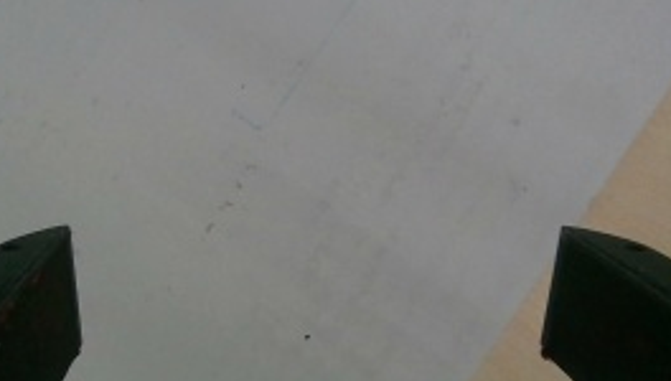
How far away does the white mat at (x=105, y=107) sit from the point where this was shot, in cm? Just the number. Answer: 22.6
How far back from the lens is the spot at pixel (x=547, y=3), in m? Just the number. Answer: 0.241
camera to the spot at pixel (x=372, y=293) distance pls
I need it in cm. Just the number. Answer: 21.9
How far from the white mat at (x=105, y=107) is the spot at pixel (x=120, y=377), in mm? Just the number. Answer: 113
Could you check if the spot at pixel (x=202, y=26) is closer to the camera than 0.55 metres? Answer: yep
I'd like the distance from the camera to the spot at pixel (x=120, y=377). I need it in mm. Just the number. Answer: 209
